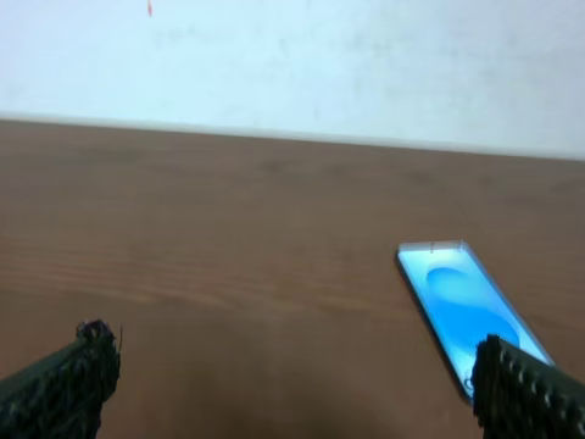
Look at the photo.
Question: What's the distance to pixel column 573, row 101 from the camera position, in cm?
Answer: 56.4 cm

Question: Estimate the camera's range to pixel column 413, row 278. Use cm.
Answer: 34.6 cm

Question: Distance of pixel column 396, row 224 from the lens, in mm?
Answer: 431 mm

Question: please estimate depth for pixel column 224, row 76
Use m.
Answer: 0.560 m

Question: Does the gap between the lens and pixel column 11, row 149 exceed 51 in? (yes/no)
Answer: No

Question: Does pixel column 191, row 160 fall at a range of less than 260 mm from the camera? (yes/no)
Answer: No

